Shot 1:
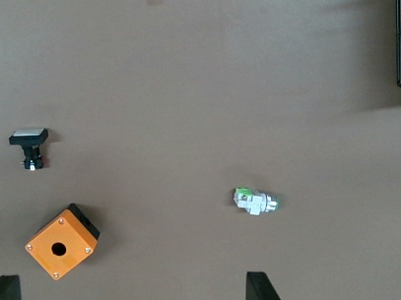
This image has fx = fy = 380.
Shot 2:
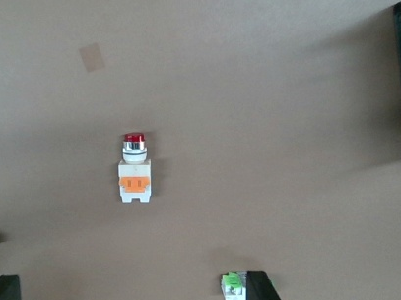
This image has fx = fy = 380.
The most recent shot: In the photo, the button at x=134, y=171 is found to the left of the gripper.
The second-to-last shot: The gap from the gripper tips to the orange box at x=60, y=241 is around 42.4 cm.
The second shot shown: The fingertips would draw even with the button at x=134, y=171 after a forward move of 28.3 cm.
